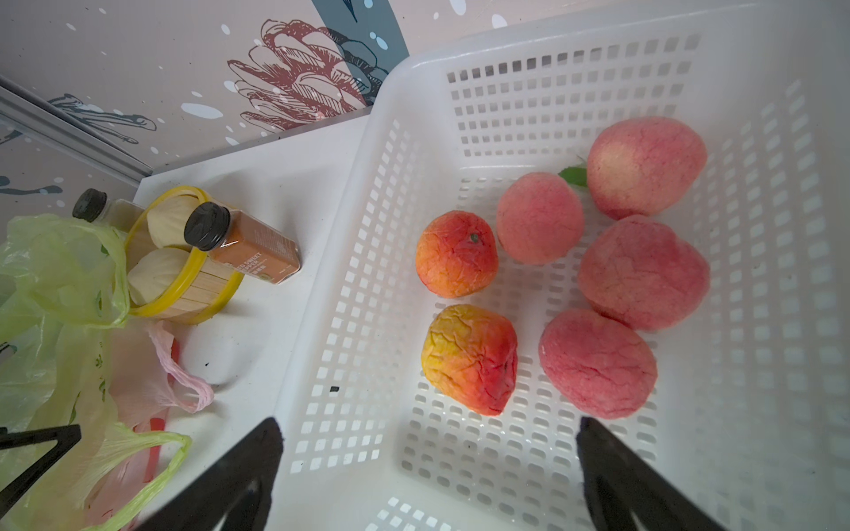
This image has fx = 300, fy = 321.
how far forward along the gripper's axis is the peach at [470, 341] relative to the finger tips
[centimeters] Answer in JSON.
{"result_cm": 8.6}

